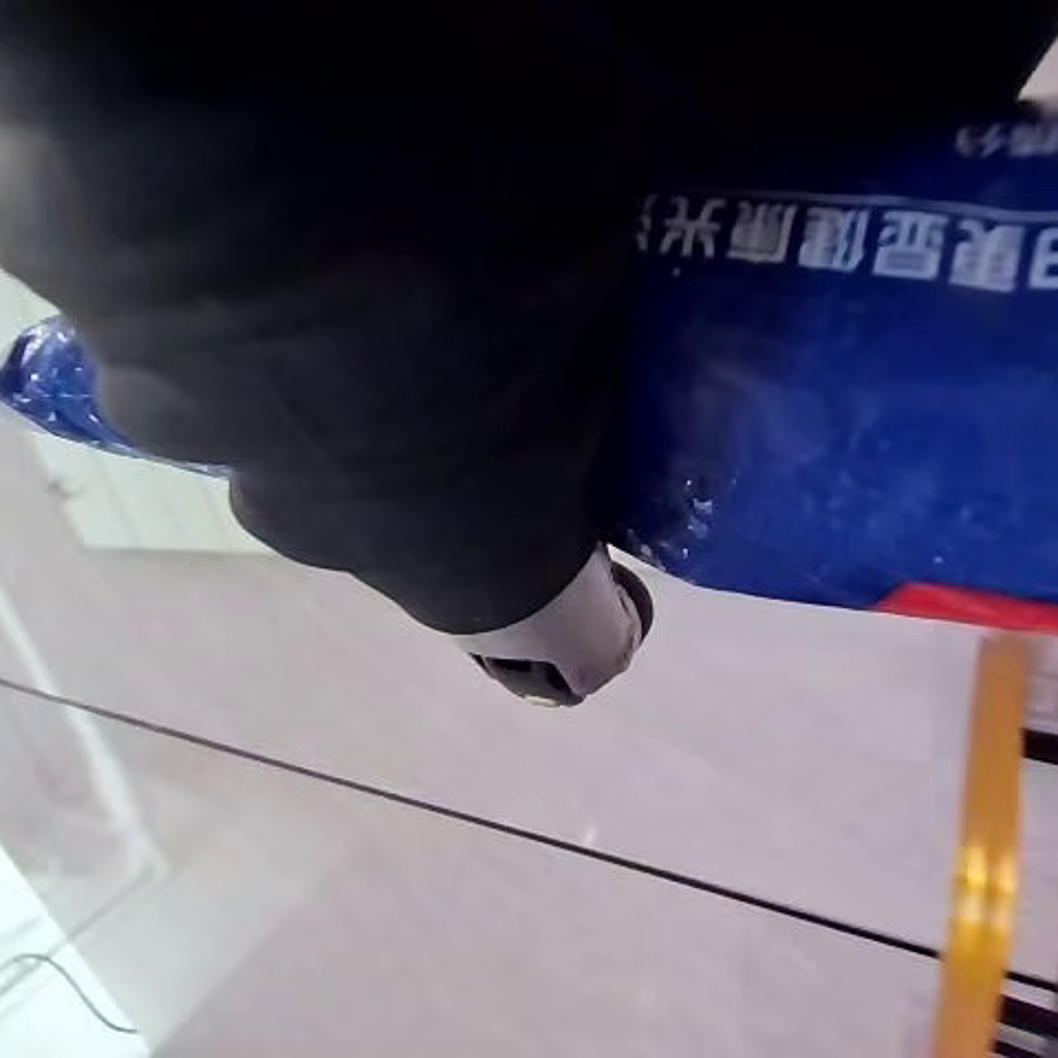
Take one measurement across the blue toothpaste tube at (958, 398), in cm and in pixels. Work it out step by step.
True span ≈ 4.8 cm
Edge pixels: (958, 126), (958, 618)
Span in the image = 618 − 126 = 492 px
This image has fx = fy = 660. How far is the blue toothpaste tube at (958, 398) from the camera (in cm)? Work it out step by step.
Distance from the camera = focal length × true span / span in the image = 660 × 4.8 / 492 = 6.4 cm
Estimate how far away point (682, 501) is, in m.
0.078
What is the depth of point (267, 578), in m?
0.439
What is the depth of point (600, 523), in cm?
8.3
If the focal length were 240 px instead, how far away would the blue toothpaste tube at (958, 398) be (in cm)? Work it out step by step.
Distance from the camera = focal length × true span / span in the image = 240 × 4.8 / 492 = 2.3 cm
